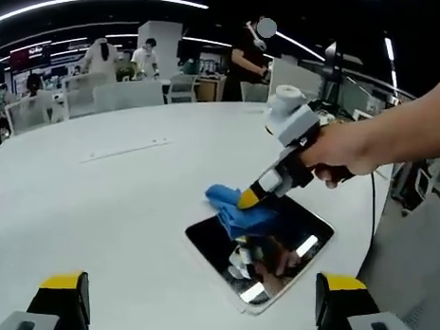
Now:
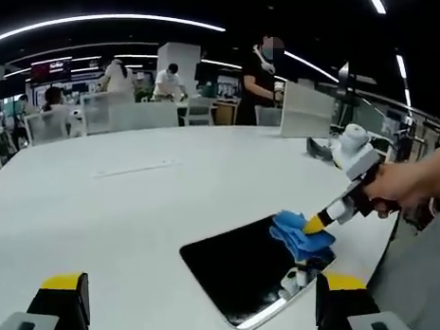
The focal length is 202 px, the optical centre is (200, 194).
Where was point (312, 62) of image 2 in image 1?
[297, 40]
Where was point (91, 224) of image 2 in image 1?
[86, 210]
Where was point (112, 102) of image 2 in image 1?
[94, 84]
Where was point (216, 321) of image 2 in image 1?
[228, 300]
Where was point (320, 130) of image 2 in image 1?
hidden
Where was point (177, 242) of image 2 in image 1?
[178, 222]
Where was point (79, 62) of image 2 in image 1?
[58, 45]
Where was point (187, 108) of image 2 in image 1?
[170, 85]
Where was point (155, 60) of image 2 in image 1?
[136, 39]
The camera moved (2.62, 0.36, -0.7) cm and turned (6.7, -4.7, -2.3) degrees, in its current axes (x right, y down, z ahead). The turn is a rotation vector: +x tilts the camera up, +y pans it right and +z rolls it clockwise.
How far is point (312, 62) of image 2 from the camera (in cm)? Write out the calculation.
In image 1: (297, 40)
Lens distortion: too large to triangulate
Depth ≈ 416.5 cm
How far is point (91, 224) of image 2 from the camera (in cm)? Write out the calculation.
In image 1: (86, 210)
Lens distortion: too large to triangulate
Depth ≈ 35.5 cm
